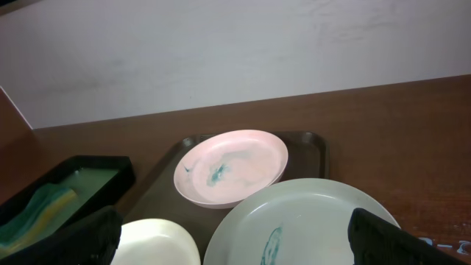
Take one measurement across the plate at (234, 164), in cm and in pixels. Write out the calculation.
Physical size ≈ 18.7 cm
Opposite edges: (182, 195), (279, 138)
Size in pixels = sqrt((279 - 182)^2 + (195 - 138)^2) = 113 px
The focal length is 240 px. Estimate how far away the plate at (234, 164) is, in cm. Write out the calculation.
Depth = focal length * physical size / size in pixels = 240 * 18.7 / 113 = 39.7 cm
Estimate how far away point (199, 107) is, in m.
0.699
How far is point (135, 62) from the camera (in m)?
0.674
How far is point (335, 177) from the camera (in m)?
0.336
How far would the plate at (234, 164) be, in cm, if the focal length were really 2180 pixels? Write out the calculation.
Depth = focal length * physical size / size in pixels = 2180 * 18.7 / 113 = 360.8 cm
